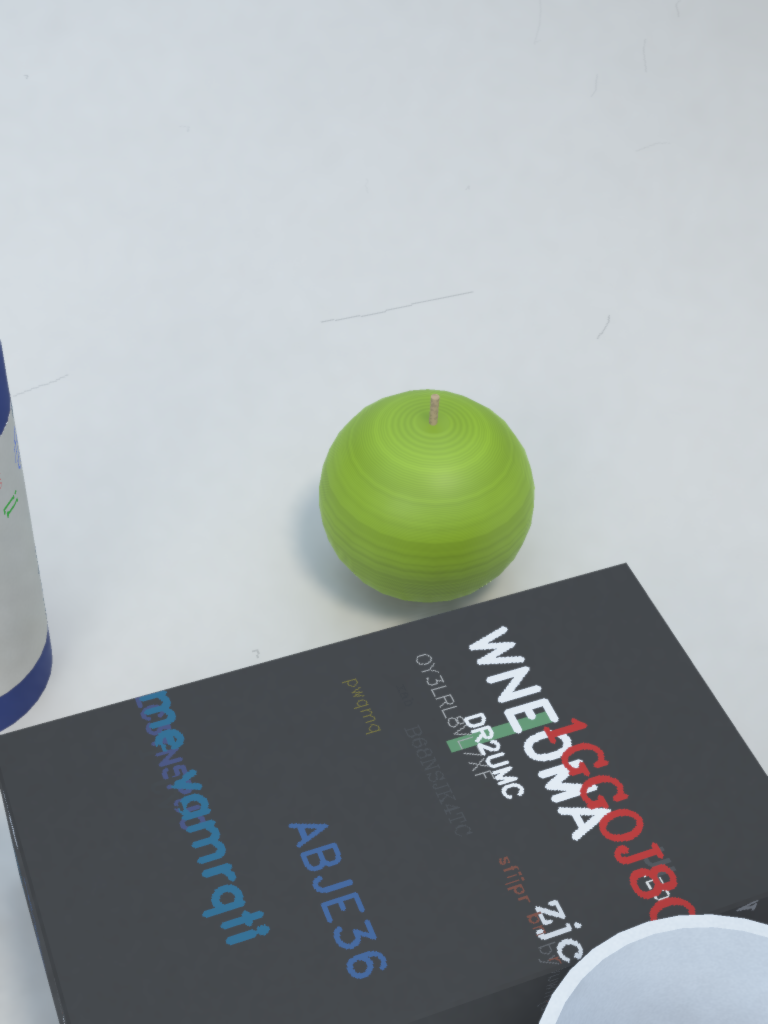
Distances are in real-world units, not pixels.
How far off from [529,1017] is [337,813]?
0.206 ft

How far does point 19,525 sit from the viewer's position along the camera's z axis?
42.7cm

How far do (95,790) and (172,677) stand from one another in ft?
0.34

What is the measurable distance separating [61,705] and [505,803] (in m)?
0.15

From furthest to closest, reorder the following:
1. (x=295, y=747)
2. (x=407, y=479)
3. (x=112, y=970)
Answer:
(x=407, y=479)
(x=295, y=747)
(x=112, y=970)

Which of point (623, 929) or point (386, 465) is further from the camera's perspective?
point (386, 465)

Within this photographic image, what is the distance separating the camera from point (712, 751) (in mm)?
392

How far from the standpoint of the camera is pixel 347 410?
56.6 cm

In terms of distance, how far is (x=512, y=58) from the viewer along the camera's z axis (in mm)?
738

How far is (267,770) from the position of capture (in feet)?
1.26

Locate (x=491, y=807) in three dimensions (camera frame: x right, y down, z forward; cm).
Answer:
(2.5, 6.9, 37.8)

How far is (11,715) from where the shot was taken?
46.3 cm

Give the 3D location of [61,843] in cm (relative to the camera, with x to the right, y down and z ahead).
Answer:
(-7.3, 7.5, 36.7)

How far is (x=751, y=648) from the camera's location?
498 mm

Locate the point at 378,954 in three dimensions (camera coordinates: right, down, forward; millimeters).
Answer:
(-1, 96, 351)

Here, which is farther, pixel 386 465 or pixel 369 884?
pixel 386 465

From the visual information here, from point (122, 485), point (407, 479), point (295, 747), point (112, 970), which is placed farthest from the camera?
point (122, 485)

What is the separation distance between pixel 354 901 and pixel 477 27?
508mm

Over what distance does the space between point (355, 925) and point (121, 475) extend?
8.90 inches

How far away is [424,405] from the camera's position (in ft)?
1.57

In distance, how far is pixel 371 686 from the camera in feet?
1.32

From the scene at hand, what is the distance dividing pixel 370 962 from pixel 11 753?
10.1cm

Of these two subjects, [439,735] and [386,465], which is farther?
[386,465]
